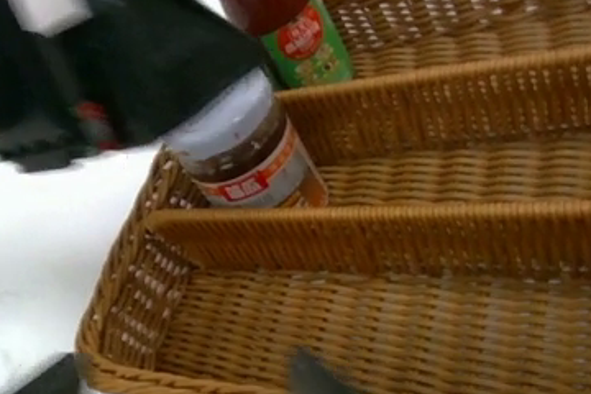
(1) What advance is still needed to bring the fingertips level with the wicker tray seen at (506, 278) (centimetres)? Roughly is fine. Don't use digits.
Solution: Eleven centimetres
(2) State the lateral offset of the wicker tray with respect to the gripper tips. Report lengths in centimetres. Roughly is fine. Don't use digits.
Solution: Right fourteen centimetres
